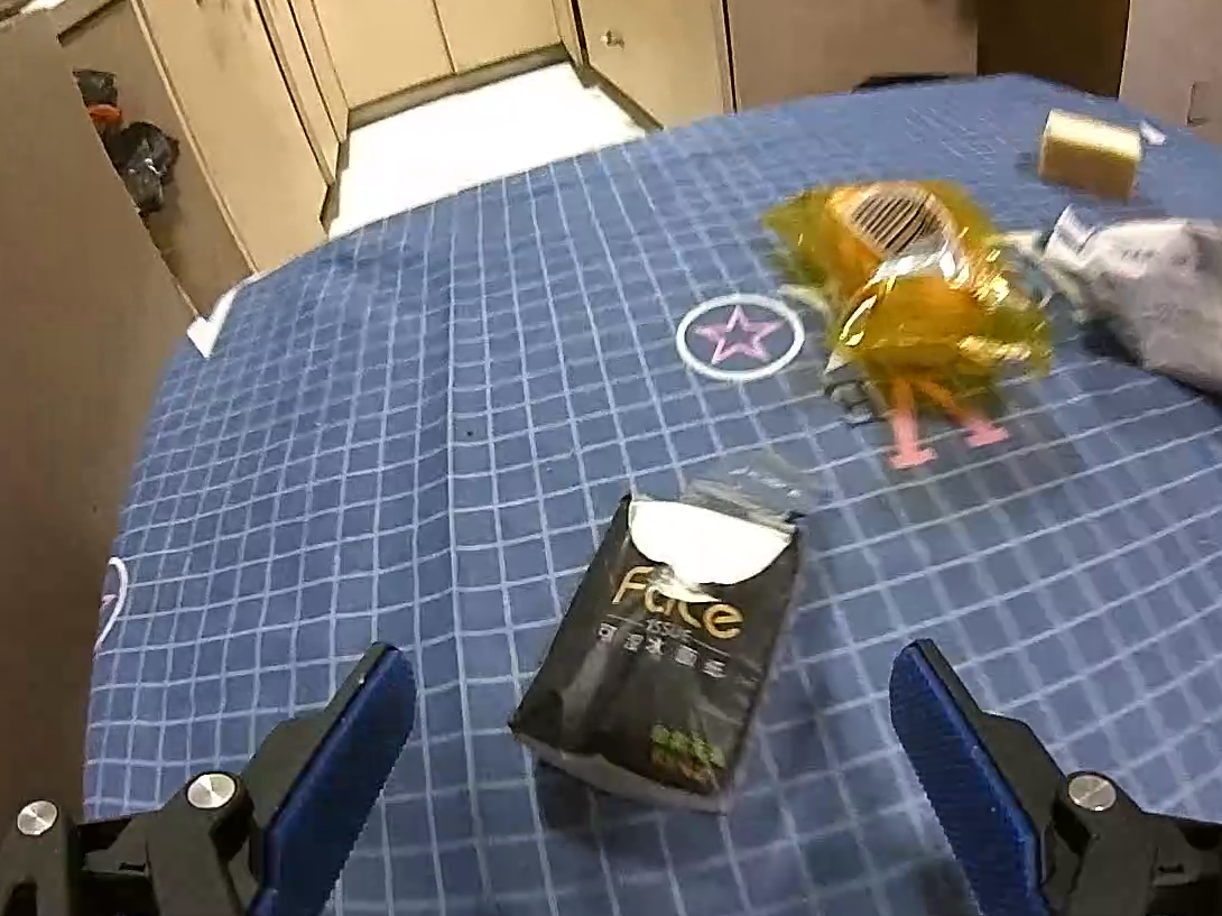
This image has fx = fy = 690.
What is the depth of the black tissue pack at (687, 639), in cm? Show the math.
Actual span ≈ 4.6 cm
Edges: (570, 604), (773, 666)
Apparent span = √((773 - 570)² + (666 - 604)²) = 212 px
Depth = focal length · actual span / apparent span = 690 · 4.6 / 212 = 15.0 cm
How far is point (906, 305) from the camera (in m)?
0.18
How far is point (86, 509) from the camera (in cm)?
33.9
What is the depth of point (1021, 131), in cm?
32.2
